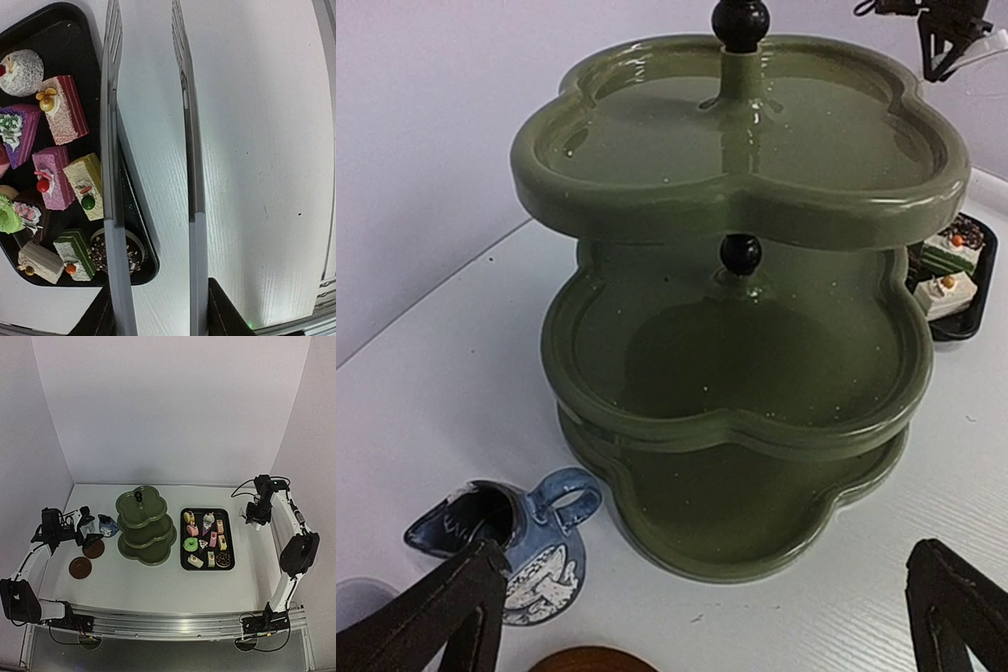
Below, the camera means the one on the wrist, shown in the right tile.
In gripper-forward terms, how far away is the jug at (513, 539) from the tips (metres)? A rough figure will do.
0.09 metres
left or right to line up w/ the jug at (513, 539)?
Left
